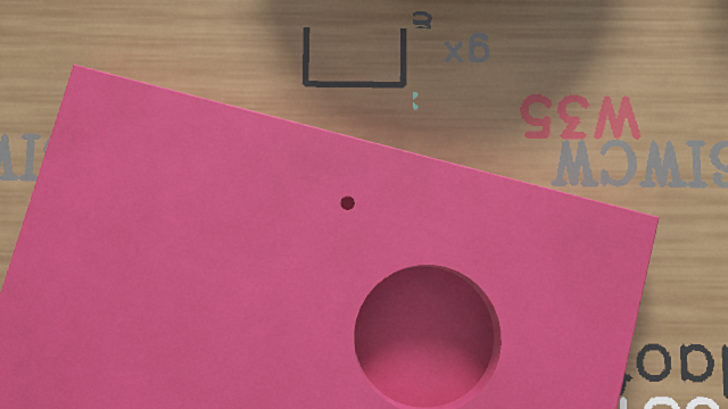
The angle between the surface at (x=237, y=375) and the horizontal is 0 degrees.
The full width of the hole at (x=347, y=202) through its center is 0.5 cm.
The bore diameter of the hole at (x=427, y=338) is 5.0 cm.
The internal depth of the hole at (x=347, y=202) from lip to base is 0.4 cm.
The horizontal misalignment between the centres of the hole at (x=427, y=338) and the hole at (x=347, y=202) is 5.4 cm.
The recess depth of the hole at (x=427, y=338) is 1.6 cm.
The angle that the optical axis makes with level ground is 83 degrees.
